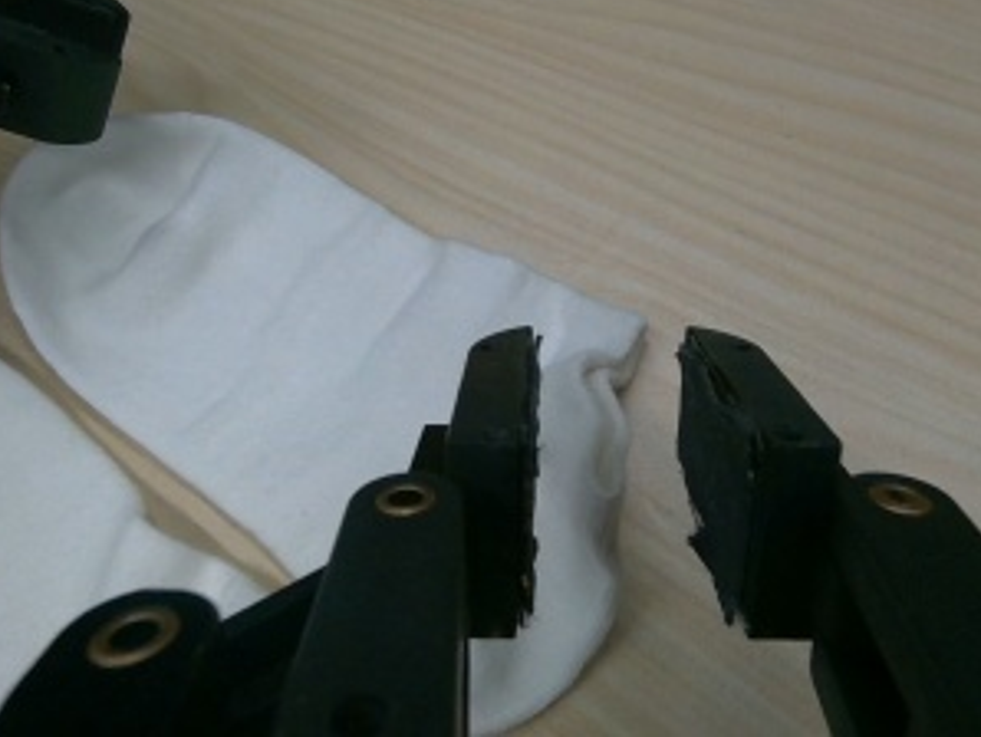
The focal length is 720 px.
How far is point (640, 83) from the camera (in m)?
0.204
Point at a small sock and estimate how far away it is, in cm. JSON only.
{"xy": [258, 320], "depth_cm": 17.5}
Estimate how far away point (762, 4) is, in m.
0.216
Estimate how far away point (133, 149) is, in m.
0.195
